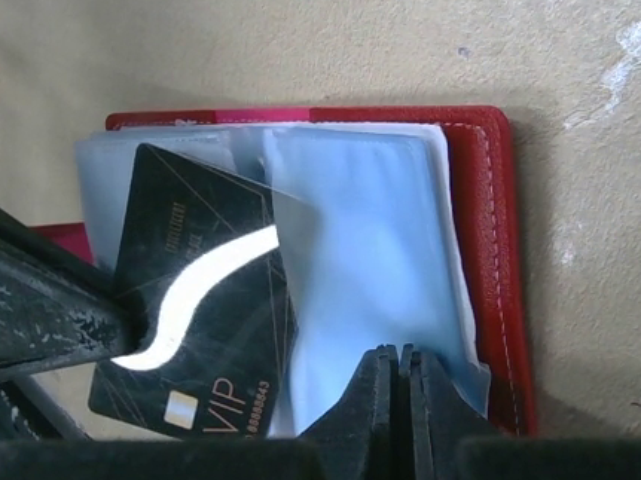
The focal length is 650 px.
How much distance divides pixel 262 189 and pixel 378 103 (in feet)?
0.134

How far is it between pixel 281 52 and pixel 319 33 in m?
0.015

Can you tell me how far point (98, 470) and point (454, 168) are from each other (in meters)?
0.107

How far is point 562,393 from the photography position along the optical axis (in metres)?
0.132

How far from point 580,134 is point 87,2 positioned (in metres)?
0.190

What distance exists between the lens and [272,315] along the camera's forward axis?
18.2 centimetres

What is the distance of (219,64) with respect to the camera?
0.629 feet

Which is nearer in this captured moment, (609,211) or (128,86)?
(609,211)

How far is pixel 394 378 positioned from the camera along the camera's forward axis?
0.114m

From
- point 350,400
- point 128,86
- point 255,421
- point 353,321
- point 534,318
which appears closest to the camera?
point 350,400

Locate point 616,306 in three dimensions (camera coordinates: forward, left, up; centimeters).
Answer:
(11.9, -5.8, -1.3)

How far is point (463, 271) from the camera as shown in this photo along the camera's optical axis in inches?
5.33

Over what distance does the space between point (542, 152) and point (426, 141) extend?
0.024 m

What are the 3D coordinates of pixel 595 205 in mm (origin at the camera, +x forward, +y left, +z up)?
(118, -53, 6)

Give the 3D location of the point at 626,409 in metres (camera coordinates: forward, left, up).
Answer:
(0.122, -0.061, -0.034)

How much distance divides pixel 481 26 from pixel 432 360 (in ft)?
0.223

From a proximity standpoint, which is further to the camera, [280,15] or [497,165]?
[280,15]

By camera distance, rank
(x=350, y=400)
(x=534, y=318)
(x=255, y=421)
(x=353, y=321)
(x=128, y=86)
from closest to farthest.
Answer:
(x=350, y=400)
(x=534, y=318)
(x=353, y=321)
(x=255, y=421)
(x=128, y=86)

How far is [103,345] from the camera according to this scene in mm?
192

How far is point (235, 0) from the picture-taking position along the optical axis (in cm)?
18.0

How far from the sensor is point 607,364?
0.123m

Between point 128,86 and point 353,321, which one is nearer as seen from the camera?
point 353,321

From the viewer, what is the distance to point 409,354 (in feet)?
0.424
